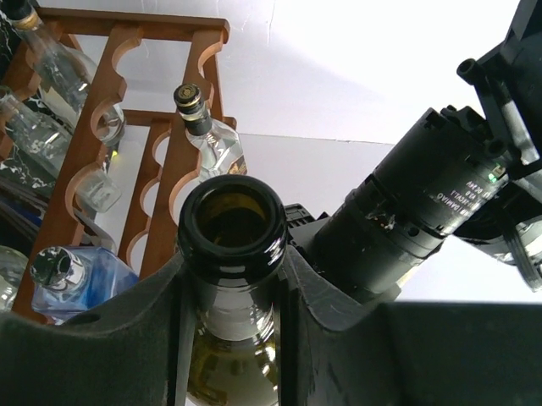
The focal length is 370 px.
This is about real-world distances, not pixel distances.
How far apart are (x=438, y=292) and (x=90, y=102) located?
67.5 cm

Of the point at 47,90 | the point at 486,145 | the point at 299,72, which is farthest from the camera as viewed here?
the point at 299,72

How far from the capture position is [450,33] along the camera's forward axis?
55.1 centimetres

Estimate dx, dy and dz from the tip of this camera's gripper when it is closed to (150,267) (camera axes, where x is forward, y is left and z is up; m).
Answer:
(0.194, 0.101, -0.042)

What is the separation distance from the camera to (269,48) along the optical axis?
0.600 metres

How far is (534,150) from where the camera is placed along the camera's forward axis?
0.168 metres

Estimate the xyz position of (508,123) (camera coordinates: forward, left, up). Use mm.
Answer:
(177, -113, 38)

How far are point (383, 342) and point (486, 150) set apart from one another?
0.175m

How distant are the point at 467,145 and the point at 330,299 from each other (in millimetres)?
136

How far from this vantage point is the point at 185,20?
0.478 m

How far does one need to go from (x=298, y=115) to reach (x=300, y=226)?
1.713ft

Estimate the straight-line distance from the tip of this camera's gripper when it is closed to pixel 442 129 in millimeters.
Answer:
123

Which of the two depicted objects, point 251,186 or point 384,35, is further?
point 384,35

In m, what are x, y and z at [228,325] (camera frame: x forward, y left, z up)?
(0.130, 0.015, -0.044)

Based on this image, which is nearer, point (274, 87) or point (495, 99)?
point (495, 99)

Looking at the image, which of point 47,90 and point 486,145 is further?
point 47,90

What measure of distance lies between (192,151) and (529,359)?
1.274 feet

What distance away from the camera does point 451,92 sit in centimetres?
66.8

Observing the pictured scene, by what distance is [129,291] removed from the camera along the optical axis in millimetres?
89

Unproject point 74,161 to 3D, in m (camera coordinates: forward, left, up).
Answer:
(0.388, 0.212, 0.045)

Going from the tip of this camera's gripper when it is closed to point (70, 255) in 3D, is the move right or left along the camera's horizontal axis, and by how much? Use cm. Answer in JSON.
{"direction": "left", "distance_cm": 15.1}

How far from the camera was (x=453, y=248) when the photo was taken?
747 millimetres

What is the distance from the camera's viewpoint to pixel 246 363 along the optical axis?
0.154m

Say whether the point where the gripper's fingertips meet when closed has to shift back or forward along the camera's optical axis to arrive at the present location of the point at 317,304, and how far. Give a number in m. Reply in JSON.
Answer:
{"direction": "back", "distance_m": 0.066}

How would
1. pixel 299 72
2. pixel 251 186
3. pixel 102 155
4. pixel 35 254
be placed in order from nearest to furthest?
pixel 251 186
pixel 35 254
pixel 102 155
pixel 299 72

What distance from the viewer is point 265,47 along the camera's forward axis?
598 millimetres

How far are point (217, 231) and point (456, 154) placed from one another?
134 mm
